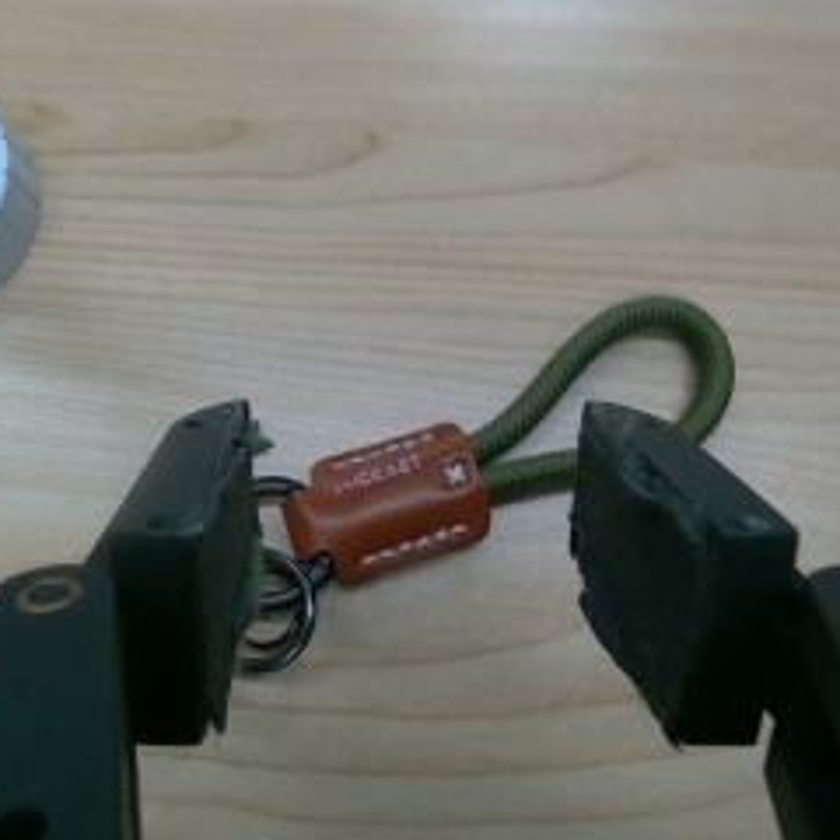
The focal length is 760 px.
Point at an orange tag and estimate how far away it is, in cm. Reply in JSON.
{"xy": [390, 509], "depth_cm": 15.0}
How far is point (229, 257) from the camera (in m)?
0.180
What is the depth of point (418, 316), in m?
0.175
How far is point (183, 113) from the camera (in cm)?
19.2
